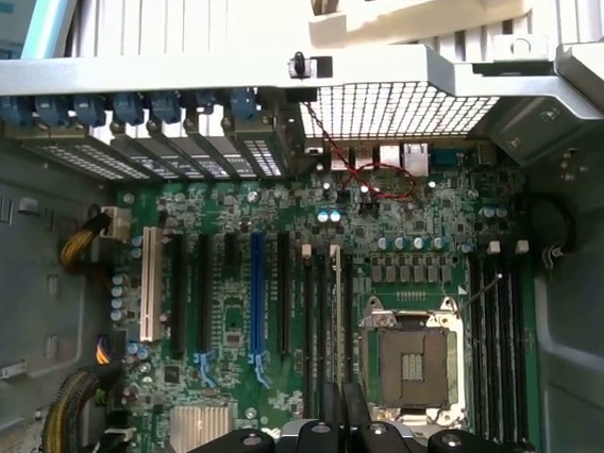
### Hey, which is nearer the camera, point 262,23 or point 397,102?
Point 397,102.

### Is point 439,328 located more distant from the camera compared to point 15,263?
Yes.

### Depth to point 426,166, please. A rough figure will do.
Roughly 30 centimeters.

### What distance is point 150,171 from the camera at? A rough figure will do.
Roughly 31 centimeters.

